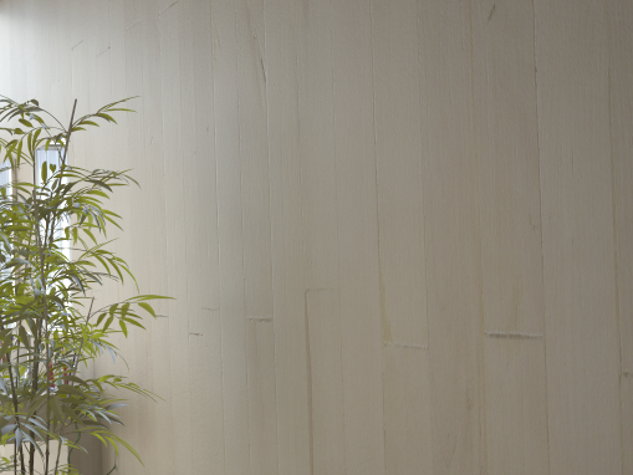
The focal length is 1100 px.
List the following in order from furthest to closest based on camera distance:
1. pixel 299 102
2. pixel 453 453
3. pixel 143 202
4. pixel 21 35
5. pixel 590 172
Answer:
1. pixel 21 35
2. pixel 143 202
3. pixel 299 102
4. pixel 453 453
5. pixel 590 172

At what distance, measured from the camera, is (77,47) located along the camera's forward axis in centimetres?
451

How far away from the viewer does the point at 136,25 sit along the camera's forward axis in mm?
3841

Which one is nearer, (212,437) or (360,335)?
(360,335)

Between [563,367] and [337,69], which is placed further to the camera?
[337,69]

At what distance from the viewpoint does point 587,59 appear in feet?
5.91

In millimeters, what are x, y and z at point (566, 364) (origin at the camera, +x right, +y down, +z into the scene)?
(419, 214, 1852)

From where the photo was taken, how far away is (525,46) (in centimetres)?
194

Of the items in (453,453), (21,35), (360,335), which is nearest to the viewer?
(453,453)

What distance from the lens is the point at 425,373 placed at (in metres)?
2.23

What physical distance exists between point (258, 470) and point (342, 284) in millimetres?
719

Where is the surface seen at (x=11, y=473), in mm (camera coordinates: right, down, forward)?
(-1452, 1123, 5189)

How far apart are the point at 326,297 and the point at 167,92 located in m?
1.25

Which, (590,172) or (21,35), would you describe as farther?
(21,35)

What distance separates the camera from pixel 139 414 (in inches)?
153

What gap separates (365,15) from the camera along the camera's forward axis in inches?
95.8

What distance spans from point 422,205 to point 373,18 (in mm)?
451

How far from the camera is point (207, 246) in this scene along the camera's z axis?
328 centimetres

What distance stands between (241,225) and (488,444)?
1.21 m

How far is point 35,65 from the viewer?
517 centimetres

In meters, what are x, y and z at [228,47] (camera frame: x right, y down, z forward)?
(-0.25, -0.54, 3.12)

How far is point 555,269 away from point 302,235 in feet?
3.13

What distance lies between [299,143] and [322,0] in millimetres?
352
